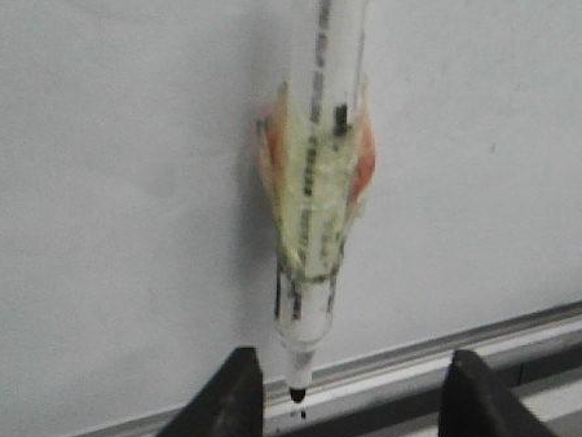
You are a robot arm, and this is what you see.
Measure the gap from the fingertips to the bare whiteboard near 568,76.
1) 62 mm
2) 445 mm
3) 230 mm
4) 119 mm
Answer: 4
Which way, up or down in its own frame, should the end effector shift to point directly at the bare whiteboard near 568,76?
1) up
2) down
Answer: 1
